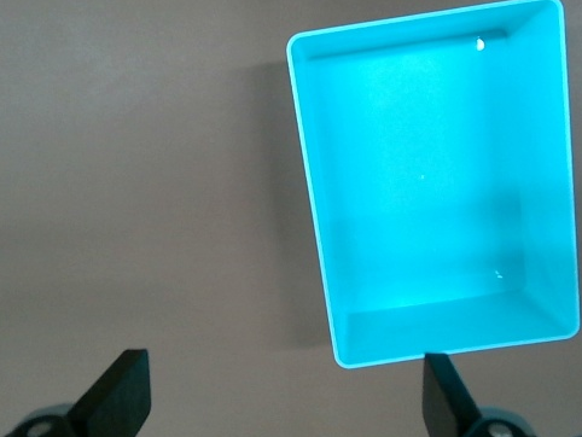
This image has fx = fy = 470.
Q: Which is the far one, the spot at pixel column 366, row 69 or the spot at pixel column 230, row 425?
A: the spot at pixel column 230, row 425
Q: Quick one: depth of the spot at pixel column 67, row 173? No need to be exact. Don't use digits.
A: five hundred thirty-four millimetres
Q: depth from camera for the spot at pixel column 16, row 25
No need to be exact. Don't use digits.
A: five hundred three millimetres
